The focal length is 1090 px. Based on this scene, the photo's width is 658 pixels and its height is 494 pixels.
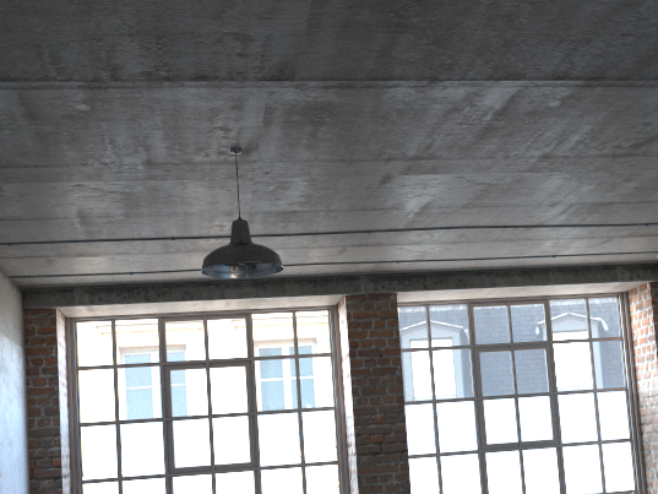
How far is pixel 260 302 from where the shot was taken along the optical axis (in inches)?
457

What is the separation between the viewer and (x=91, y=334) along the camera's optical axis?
11.9 meters

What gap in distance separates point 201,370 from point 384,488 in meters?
2.41

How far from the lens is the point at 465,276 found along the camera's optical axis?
38.1 ft

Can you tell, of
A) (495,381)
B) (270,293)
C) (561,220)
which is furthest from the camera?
(495,381)

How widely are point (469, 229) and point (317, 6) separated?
6.08 m

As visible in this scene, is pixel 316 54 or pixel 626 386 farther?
pixel 626 386

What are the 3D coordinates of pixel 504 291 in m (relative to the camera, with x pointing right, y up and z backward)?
(1.94, -0.48, -11.91)

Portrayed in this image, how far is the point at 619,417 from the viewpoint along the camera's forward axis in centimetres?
1237

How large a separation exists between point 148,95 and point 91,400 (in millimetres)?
6698

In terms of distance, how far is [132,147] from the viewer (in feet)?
21.8

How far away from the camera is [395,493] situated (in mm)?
11158

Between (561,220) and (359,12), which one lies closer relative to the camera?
(359,12)

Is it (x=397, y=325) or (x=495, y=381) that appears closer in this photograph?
(x=397, y=325)

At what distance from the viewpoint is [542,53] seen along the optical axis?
4.10 metres

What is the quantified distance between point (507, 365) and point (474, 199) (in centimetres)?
442

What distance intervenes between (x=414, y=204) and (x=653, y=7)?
4.78 m

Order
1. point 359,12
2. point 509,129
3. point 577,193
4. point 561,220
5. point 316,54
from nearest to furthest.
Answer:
point 359,12 → point 316,54 → point 509,129 → point 577,193 → point 561,220

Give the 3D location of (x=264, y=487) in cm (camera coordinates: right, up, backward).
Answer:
(-71, -261, -1180)

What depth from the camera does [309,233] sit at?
30.5ft

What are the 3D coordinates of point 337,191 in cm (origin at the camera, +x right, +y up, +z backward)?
(7, 40, -795)

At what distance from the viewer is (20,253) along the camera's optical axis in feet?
30.9

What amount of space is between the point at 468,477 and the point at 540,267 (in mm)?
2513
